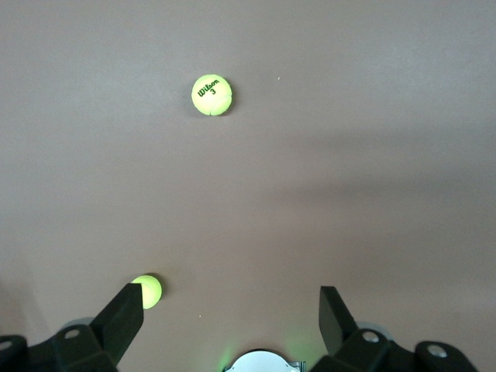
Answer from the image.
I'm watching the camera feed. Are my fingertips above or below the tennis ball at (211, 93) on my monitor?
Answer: below
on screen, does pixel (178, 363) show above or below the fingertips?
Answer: below
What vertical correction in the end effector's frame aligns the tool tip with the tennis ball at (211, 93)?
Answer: up 19.0 centimetres
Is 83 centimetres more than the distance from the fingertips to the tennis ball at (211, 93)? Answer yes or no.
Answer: yes
